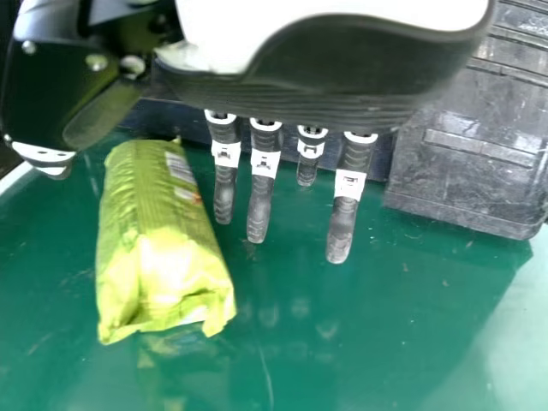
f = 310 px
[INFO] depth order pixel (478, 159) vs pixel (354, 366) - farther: pixel (478, 159)
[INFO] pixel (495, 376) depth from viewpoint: 10.6 cm
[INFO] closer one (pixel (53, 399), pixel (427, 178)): pixel (53, 399)
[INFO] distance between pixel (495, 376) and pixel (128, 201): 18.2 cm
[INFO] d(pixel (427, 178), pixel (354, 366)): 11.3 cm
